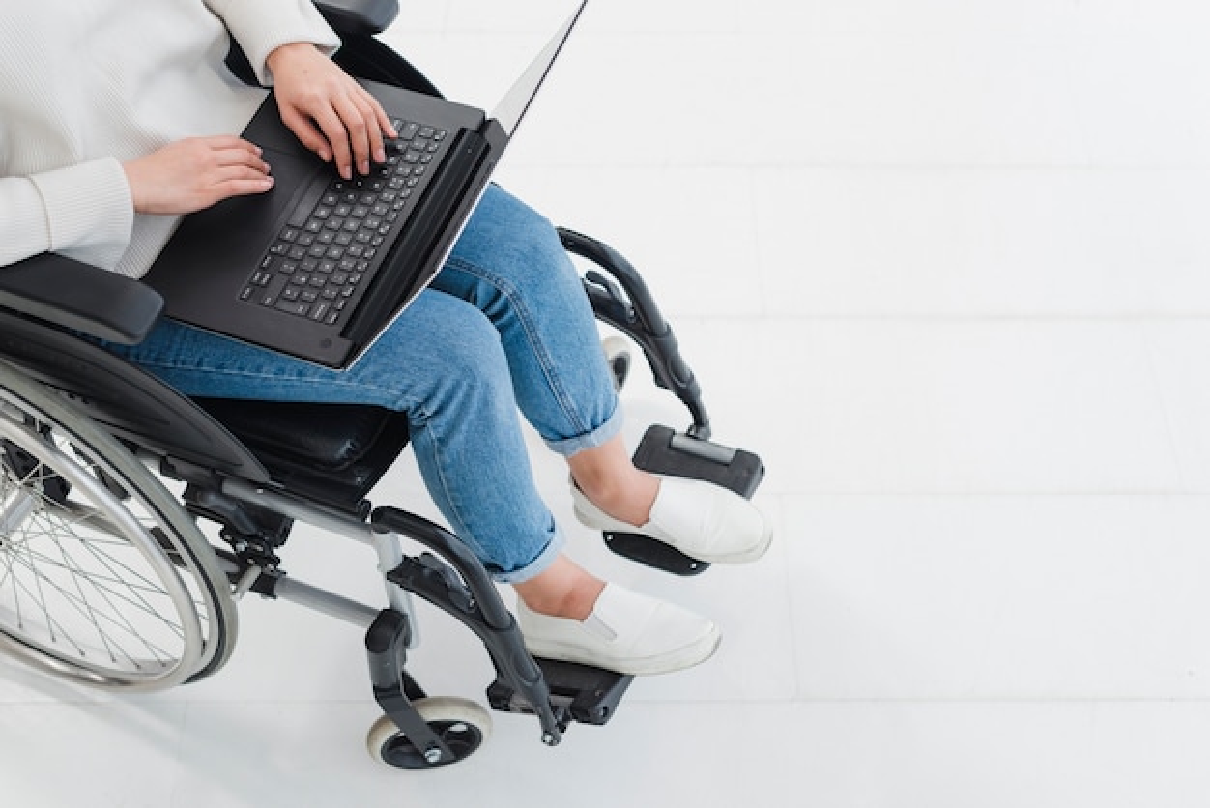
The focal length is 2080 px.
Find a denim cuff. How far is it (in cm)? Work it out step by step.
Pixel: (590, 437)
Endpoints: (555, 453), (623, 420)
Size in the image = √((623 − 555)² + (453 − 420)²) = 76 px
Real size ≈ 9.4 cm
Depth = focal length × real size ÷ size in the image = 2080 × 9.4 ÷ 76 = 257.3 cm
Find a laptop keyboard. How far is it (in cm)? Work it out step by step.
Pixel: (343, 232)
Endpoints: (275, 308), (437, 130)
Size in the image = √((437 − 275)² + (308 − 130)²) = 241 px
Real size ≈ 26.9 cm
Depth = focal length × real size ÷ size in the image = 2080 × 26.9 ÷ 241 = 232.2 cm
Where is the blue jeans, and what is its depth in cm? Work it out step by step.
Pixel: (453, 377)
Endpoints: (116, 350), (615, 397)
Size in the image = √((615 − 116)² + (397 − 350)²) = 501 px
Real size ≈ 58.2 cm
Depth = focal length × real size ÷ size in the image = 2080 × 58.2 ÷ 501 = 241.6 cm
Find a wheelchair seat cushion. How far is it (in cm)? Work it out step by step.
Pixel: (317, 443)
Endpoints: (198, 403), (393, 461)
Size in the image = √((393 − 198)² + (461 − 403)²) = 203 px
Real size ≈ 22.8 cm
Depth = focal length × real size ÷ size in the image = 2080 × 22.8 ÷ 203 = 233.6 cm
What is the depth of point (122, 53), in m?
2.30
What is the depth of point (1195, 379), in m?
3.14
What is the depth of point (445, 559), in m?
2.36
